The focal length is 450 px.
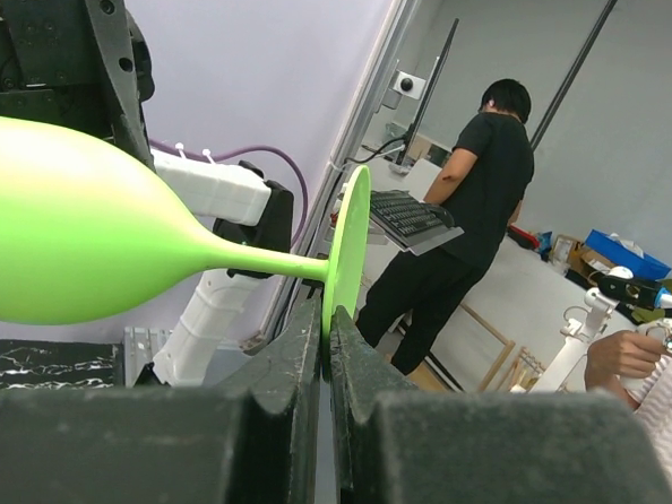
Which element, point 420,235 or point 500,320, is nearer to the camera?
point 420,235

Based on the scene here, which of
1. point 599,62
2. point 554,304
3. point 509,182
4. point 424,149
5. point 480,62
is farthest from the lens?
point 424,149

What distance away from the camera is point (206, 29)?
0.677m

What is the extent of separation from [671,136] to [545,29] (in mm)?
1113

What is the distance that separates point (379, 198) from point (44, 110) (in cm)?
73.1

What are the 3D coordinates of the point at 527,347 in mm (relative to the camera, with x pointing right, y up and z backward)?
(1012, -505, -2335)

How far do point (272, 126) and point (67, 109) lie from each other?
552mm

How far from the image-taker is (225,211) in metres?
0.492

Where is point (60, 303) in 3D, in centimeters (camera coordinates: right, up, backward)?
(-8.8, -1.7, -14.0)

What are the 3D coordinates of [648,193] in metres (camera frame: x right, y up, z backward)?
(1.657, 0.308, -2.345)

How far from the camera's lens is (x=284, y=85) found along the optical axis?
0.770 meters

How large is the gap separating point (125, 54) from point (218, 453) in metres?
0.285

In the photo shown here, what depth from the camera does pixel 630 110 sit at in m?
2.499

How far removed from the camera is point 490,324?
2.527 m

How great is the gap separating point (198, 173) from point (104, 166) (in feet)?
1.006

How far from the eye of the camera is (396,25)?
0.773m

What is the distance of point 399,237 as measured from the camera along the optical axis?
81.9 centimetres

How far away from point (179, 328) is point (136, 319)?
347 millimetres

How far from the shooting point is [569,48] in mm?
2783

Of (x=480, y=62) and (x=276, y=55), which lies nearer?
(x=276, y=55)

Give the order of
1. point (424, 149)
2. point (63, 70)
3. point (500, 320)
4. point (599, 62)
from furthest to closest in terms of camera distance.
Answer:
point (424, 149), point (599, 62), point (500, 320), point (63, 70)

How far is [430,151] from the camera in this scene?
3555 mm
